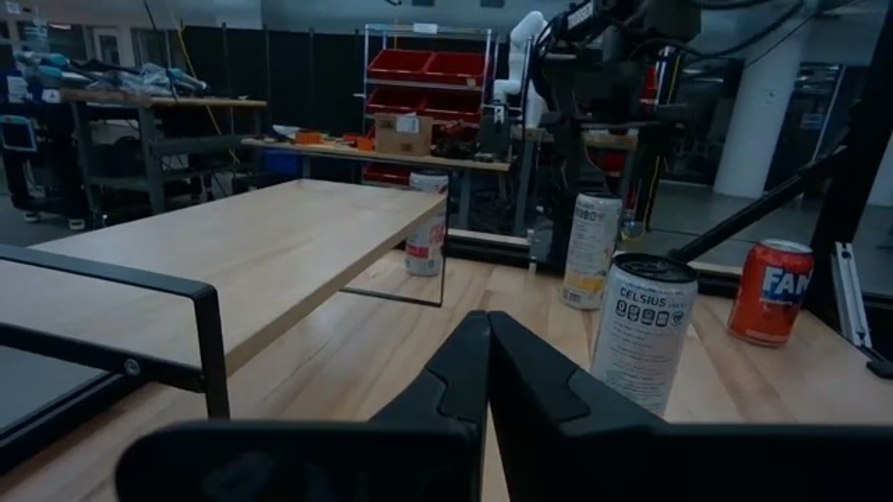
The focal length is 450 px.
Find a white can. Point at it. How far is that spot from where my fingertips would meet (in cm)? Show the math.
Where the fingertips would meet: at (491, 334), depth: about 11.0 cm
White can: at (596, 214), depth: about 57.9 cm
Forward = object depth - fingertip depth = 57.9 - 11.0 = 46.9 cm
Right of the fingertips: about 17.9 cm
Down from the fingertips: about -7.2 cm
Distance = sqrt(forward^2 + right^2 + down^2) = sqrt(46.9^2 + 17.9^2 + (-7.2)^2) = 50.7 cm
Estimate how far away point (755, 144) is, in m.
4.00
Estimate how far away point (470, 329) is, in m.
0.09
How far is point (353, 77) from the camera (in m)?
3.69
